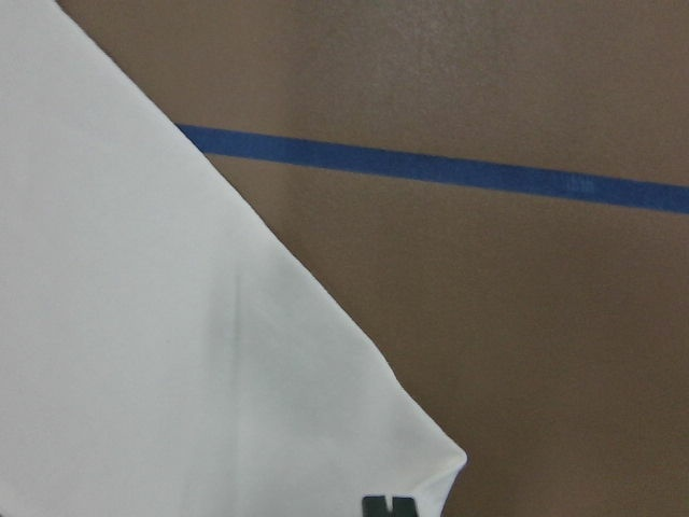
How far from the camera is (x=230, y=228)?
19.1 cm

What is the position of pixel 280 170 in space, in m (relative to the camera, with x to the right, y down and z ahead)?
(-0.025, -0.033, 0.191)

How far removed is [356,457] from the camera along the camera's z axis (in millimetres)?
185

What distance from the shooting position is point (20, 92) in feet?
0.65

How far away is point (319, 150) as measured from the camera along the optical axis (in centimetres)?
19.1

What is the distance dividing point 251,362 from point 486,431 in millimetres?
91

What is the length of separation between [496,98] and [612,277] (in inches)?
3.12

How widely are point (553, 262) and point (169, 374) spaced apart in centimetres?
15.1

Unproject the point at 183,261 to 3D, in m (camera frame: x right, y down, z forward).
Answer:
(-0.062, 0.002, 0.191)

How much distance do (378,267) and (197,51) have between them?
0.11 meters

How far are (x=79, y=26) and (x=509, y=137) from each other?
0.573 feet

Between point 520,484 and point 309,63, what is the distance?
0.18 metres

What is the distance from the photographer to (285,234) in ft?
0.62

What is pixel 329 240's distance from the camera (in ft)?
0.62

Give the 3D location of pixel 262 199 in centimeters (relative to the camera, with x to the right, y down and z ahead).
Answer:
(-3.2, -2.2, 19.1)

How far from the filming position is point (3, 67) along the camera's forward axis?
19.8cm

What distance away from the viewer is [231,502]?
0.610 ft

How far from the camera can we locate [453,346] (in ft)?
0.61
